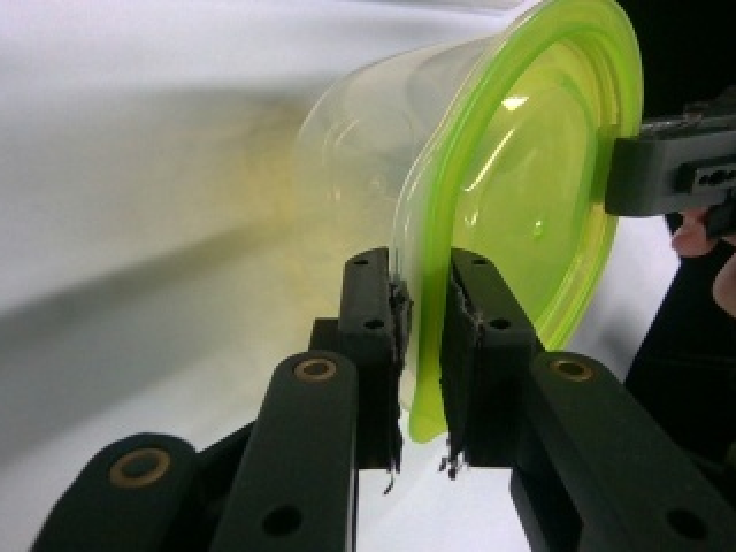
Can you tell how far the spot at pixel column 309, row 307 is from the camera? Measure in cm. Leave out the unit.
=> 16.2
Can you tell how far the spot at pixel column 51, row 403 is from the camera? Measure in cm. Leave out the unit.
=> 10.7
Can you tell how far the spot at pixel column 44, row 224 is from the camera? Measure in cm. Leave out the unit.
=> 11.5
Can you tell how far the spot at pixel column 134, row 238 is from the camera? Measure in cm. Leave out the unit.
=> 12.8
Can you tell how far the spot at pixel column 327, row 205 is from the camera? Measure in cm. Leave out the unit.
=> 16.5
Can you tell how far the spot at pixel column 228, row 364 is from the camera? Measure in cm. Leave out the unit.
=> 13.8
